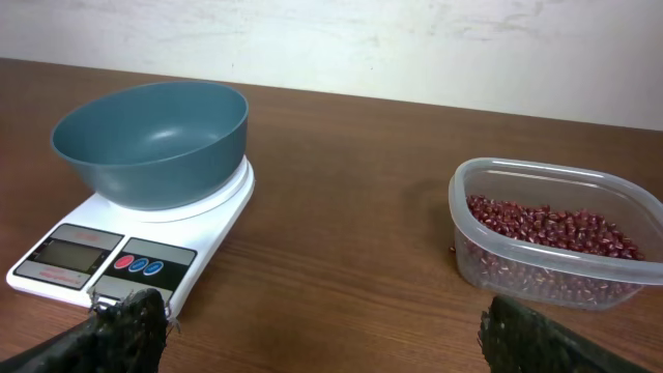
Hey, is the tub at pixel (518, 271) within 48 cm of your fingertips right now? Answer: yep
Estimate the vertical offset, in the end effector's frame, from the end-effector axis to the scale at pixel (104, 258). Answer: down: 10.3 cm
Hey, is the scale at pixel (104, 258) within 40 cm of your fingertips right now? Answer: yep
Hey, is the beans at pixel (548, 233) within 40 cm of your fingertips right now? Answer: yep
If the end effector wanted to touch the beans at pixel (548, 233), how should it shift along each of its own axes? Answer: right: 18.5 cm / down: 8.3 cm / forward: 17.0 cm
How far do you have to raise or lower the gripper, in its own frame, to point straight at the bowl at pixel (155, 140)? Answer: down: 4.0 cm
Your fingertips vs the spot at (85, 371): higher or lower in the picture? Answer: higher
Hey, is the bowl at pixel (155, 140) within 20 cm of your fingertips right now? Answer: nope
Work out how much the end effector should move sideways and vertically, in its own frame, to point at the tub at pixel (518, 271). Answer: right: 14.1 cm / down: 9.1 cm
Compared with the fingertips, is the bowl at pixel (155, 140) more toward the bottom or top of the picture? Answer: top
